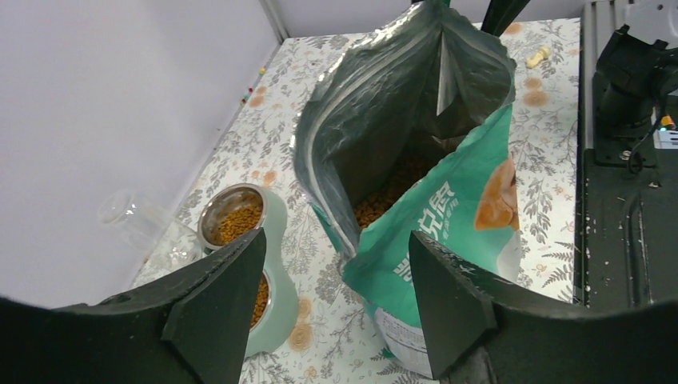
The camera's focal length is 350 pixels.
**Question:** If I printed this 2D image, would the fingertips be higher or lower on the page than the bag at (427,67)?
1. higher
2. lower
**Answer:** 2.

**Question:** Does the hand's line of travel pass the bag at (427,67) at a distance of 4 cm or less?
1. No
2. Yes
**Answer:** 1.

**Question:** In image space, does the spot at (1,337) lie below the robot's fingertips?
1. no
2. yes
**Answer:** 2.

